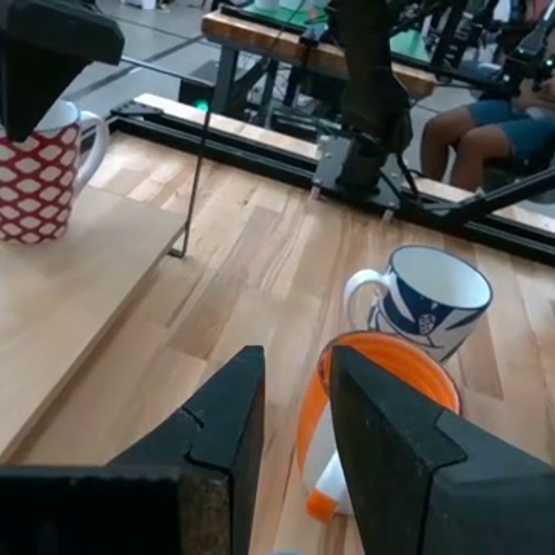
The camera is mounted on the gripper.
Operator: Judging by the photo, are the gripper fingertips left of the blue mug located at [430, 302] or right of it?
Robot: left
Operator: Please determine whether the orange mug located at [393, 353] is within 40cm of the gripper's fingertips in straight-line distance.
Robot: yes
